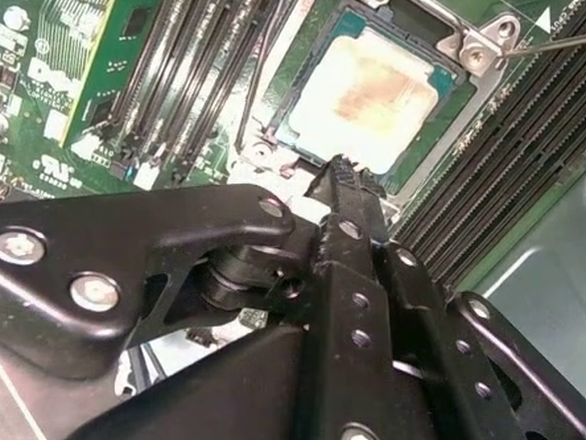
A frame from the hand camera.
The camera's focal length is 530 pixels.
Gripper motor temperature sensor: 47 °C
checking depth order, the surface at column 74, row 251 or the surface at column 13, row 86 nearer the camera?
The nearer one is the surface at column 74, row 251.
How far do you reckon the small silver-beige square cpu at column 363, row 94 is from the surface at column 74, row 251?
Somewhere around 0.132 m.
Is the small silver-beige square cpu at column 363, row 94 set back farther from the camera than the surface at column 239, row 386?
yes
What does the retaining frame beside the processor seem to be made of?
Silvery metal
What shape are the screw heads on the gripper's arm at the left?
The screw heads are round.
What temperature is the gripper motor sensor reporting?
The gripper motor sensor is reporting 47 °C.
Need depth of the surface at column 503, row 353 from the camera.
That's 0.107 m.
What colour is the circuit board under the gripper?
Green
